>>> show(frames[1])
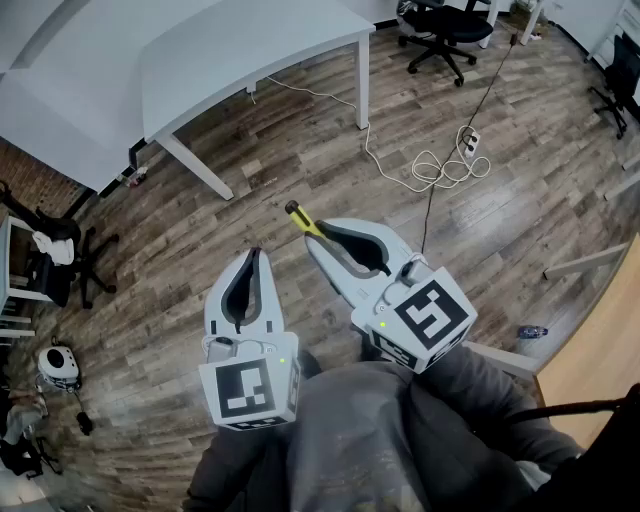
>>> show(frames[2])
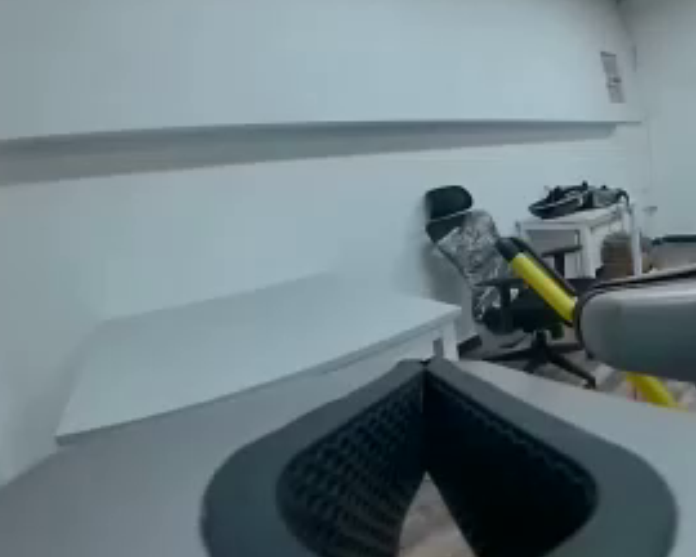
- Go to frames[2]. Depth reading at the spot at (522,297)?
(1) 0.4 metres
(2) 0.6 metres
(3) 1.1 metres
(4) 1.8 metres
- 4
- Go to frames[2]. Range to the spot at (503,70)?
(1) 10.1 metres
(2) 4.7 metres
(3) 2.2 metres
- 3
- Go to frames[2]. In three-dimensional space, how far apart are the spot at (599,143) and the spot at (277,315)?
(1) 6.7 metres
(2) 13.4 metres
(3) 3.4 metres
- 3
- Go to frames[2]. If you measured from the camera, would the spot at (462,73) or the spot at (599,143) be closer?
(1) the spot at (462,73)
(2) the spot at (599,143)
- 1
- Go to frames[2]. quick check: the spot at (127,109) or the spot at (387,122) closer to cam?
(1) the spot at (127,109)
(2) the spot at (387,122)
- 1
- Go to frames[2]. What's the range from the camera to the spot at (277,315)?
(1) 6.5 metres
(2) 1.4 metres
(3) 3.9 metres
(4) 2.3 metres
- 2
